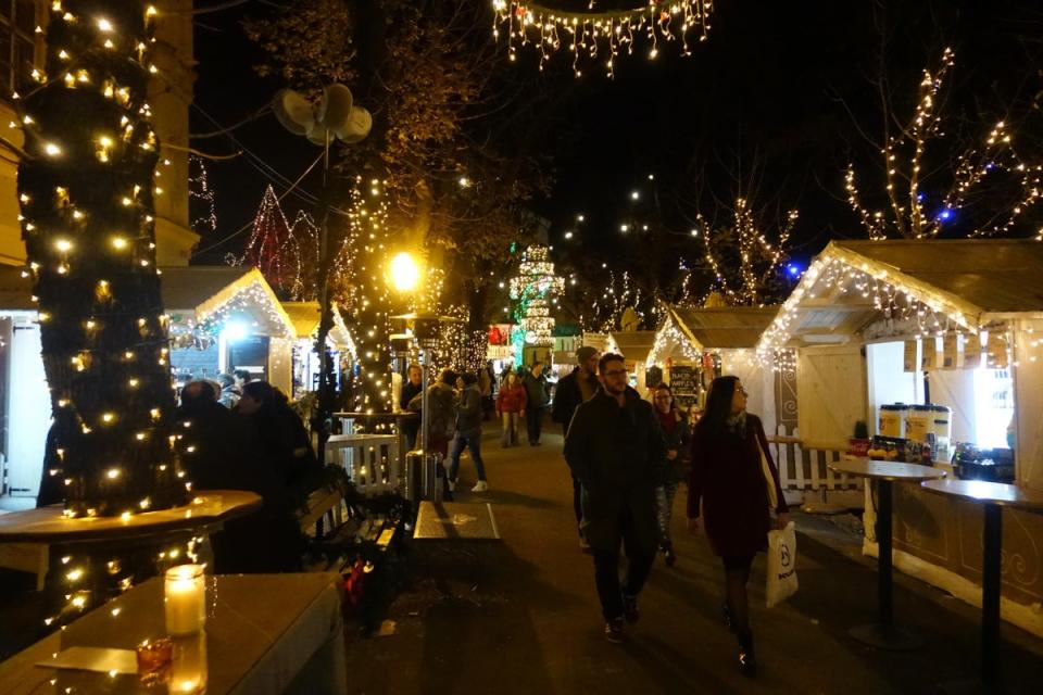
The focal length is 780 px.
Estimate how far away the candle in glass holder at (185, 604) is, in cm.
230.5
